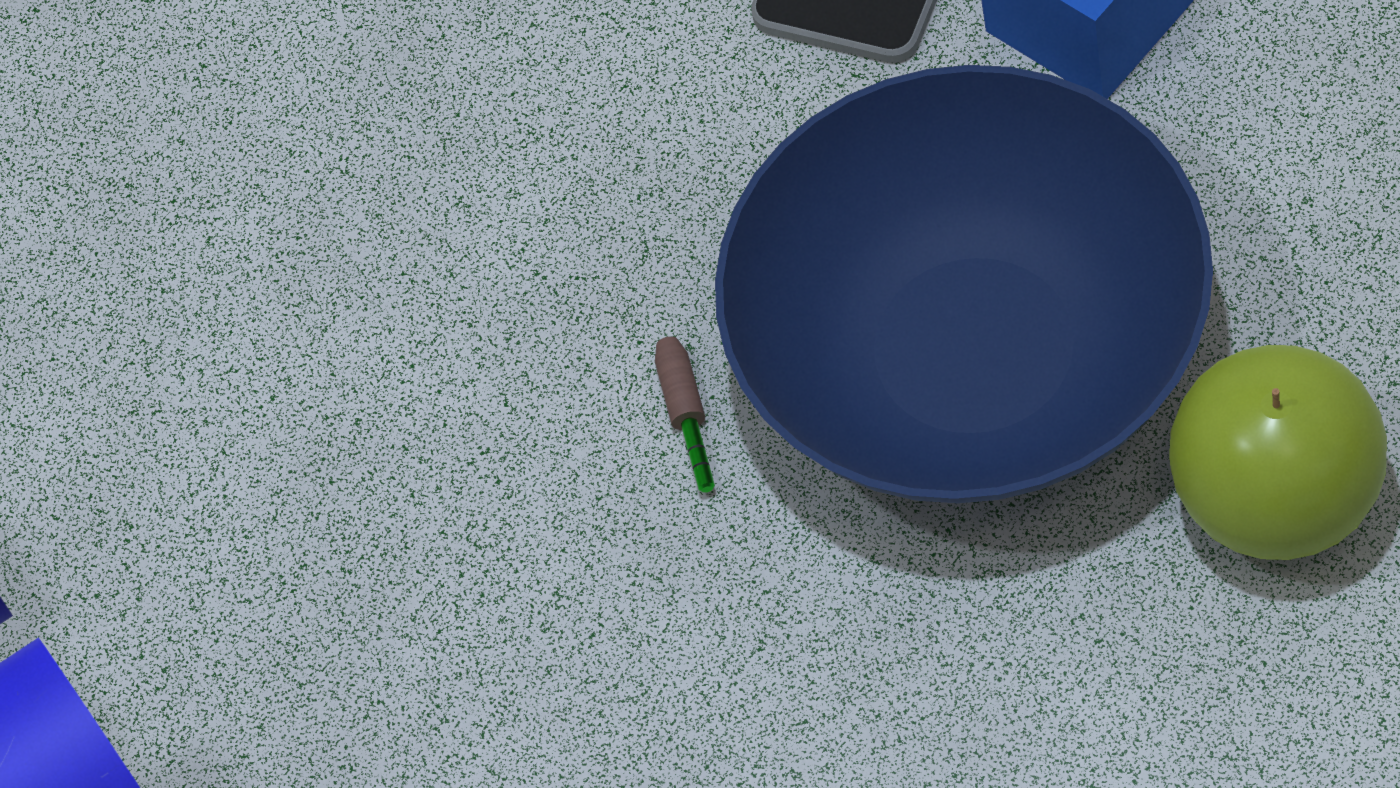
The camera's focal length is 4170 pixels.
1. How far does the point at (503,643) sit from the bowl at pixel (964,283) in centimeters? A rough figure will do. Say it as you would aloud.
Twenty-two centimetres
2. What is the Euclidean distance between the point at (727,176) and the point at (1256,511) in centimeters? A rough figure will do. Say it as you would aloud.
Twenty-seven centimetres
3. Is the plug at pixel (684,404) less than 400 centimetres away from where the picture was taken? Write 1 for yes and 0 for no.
1
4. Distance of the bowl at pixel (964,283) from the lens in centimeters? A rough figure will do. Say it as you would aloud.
One hundred fifty-six centimetres
